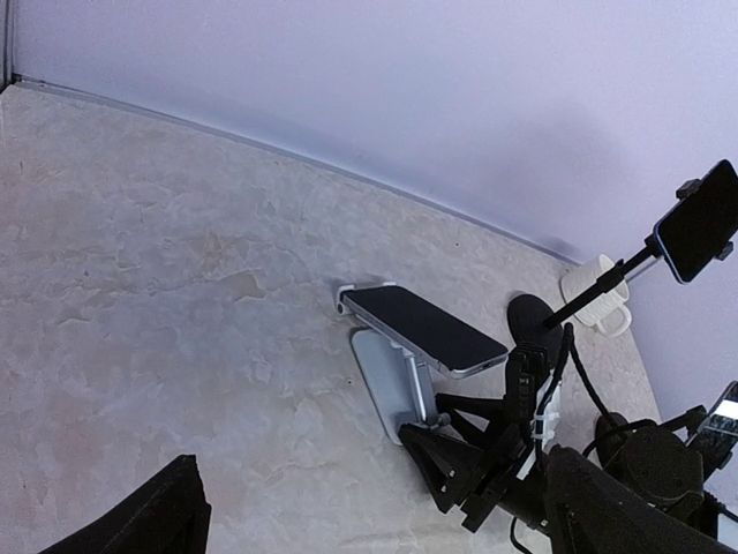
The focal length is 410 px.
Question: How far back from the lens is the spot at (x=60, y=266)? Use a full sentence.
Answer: The distance from the camera to the spot at (x=60, y=266) is 10.2 inches.

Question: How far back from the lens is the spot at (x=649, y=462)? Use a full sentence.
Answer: The distance from the camera to the spot at (x=649, y=462) is 8.1 inches.

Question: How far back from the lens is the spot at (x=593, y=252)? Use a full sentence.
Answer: The distance from the camera to the spot at (x=593, y=252) is 29.7 inches.

